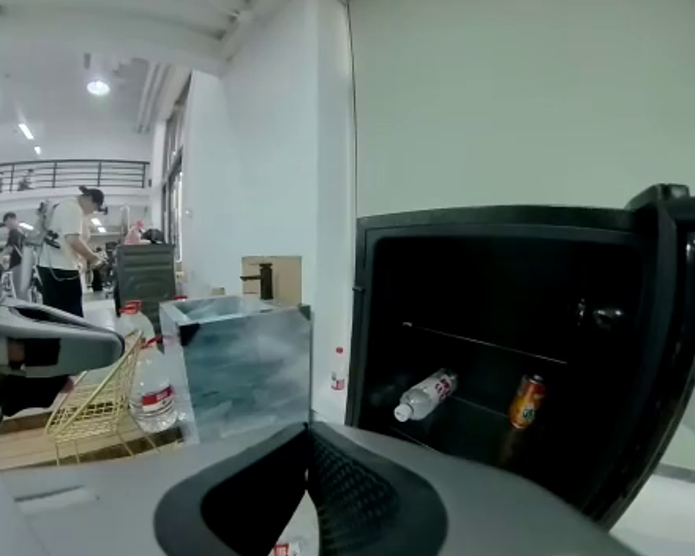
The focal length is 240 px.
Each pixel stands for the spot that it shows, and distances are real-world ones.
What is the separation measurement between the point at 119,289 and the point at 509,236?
232.3 cm

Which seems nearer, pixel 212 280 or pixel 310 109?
pixel 310 109

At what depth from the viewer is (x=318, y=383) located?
1.004 metres

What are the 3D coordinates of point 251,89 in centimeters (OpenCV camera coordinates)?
(-57.3, -125.5, 127.5)

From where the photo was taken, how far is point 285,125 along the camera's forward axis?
1064 mm

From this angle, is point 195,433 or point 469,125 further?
point 469,125

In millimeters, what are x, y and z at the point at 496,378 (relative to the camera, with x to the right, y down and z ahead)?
(343, 216, 476)

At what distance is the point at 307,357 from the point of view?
0.964 m

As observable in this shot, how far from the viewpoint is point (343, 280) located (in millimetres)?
1095

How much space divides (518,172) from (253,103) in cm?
147.4

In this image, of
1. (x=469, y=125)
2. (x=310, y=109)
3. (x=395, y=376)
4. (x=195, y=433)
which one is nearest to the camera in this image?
(x=395, y=376)

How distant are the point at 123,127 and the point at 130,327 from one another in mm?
6976

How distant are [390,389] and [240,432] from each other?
676mm

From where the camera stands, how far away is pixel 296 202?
3.389 ft

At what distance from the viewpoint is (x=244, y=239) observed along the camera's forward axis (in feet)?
4.477

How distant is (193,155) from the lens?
2122mm

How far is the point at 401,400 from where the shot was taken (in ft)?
1.441
